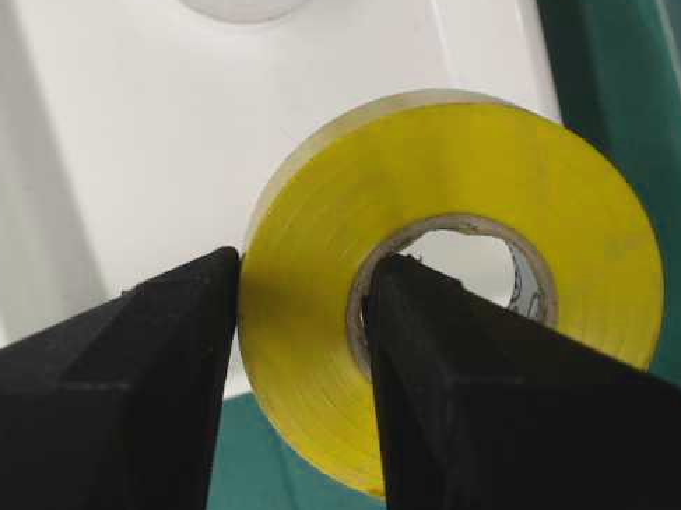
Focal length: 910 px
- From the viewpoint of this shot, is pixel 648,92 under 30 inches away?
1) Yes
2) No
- 1
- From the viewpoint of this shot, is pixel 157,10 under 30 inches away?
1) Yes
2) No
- 1
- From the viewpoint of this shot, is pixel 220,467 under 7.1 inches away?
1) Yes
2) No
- 2
